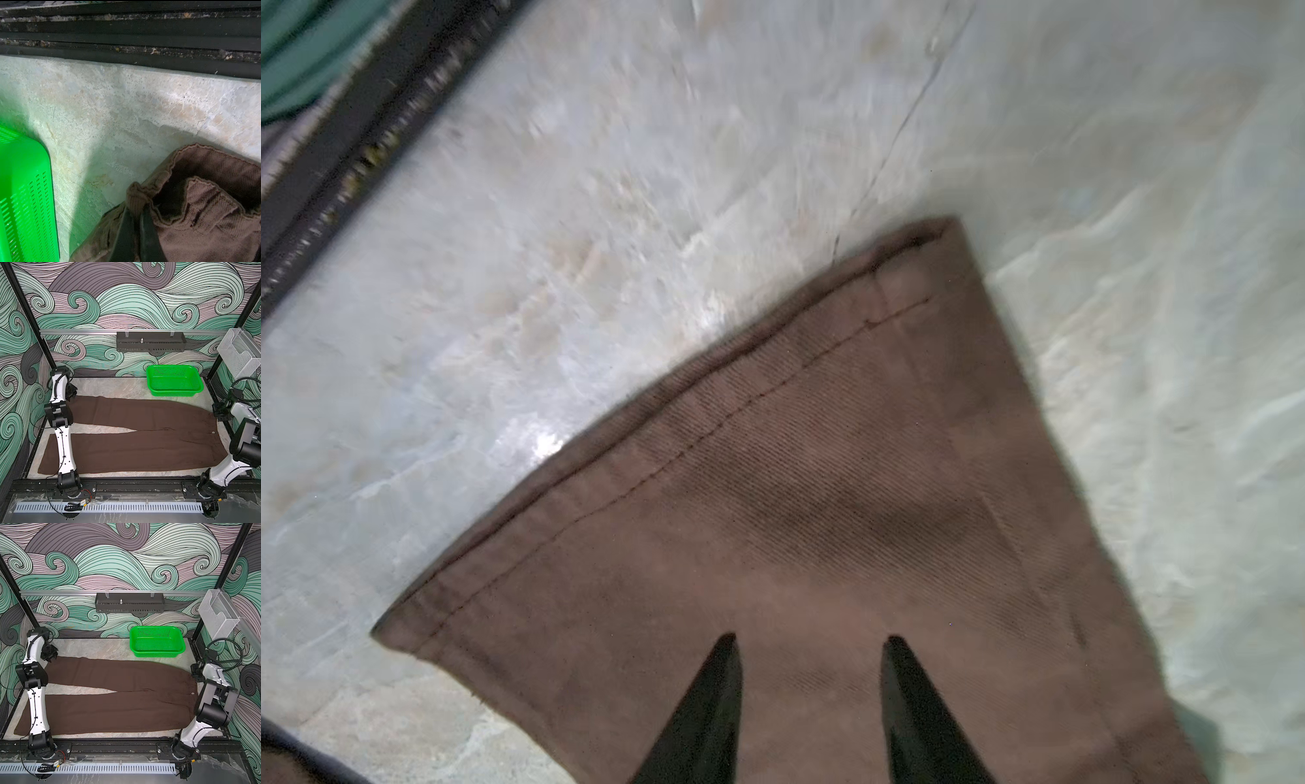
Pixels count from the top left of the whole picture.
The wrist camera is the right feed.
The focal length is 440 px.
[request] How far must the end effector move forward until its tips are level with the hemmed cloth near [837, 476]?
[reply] 5.1 cm
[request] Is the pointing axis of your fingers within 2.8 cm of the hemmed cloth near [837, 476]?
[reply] Yes
